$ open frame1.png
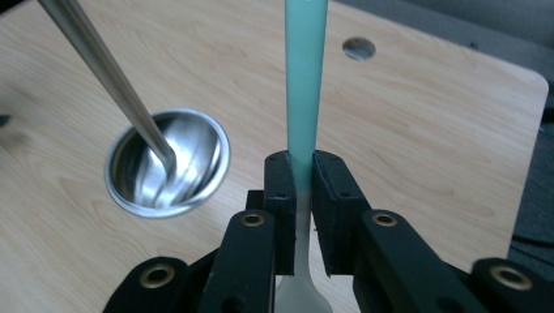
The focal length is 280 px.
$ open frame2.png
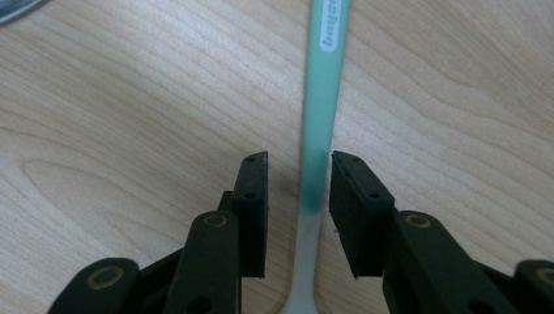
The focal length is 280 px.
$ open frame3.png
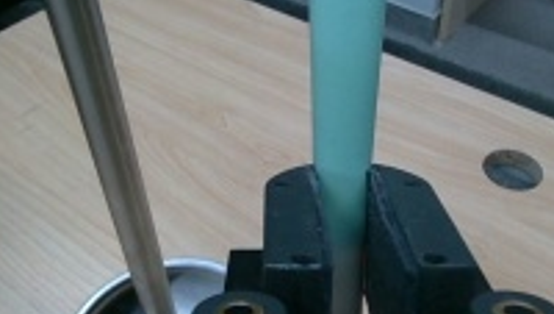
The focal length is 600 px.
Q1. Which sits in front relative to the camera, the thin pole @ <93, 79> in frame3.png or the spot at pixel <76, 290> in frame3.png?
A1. the thin pole @ <93, 79> in frame3.png

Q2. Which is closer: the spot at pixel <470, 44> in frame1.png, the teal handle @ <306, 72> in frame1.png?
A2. the teal handle @ <306, 72> in frame1.png

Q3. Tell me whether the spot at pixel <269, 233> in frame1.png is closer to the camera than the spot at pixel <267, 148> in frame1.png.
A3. yes

